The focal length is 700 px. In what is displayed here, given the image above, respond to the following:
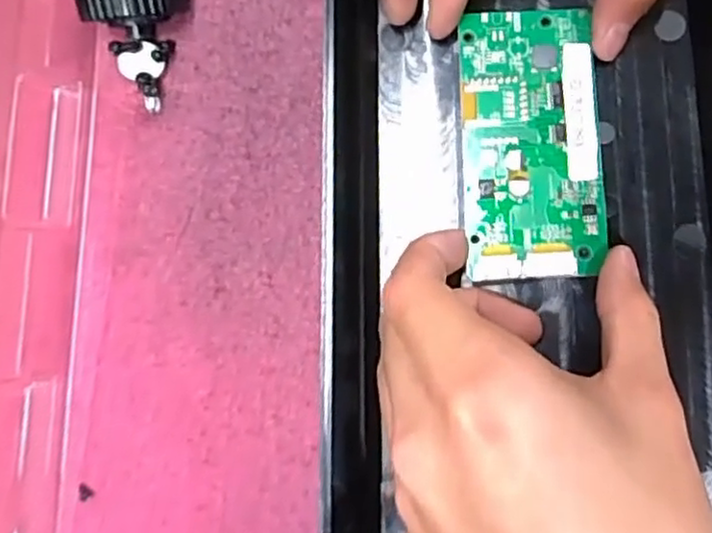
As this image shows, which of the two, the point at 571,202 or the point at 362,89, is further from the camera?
the point at 362,89

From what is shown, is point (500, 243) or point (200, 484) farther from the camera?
point (200, 484)

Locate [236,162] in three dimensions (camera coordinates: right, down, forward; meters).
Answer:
(-0.040, -0.039, 0.264)

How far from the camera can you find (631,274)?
0.691 ft

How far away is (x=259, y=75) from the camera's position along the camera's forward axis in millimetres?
264

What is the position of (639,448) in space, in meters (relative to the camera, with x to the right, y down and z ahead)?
(0.070, 0.045, 0.170)

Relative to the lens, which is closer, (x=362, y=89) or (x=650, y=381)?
(x=650, y=381)

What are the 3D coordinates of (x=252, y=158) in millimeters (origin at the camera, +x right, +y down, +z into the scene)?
(-35, -40, 263)

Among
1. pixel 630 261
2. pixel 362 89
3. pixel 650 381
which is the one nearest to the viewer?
pixel 650 381

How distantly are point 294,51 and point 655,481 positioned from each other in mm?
188

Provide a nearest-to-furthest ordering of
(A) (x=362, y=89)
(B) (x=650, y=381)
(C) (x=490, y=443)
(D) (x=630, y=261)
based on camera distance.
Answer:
(C) (x=490, y=443) → (B) (x=650, y=381) → (D) (x=630, y=261) → (A) (x=362, y=89)

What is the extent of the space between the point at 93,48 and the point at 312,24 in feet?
0.261

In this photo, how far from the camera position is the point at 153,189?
0.269 metres

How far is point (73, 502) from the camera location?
27.0 centimetres

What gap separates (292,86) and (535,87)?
0.089m

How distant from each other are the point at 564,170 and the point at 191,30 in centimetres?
14.8

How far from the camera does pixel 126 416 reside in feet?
0.873

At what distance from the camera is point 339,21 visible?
25.3 centimetres

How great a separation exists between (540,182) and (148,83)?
14.5 centimetres

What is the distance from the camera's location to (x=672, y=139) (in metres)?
0.226

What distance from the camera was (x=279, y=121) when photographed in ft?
0.858

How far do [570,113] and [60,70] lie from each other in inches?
7.21

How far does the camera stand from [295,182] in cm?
26.0
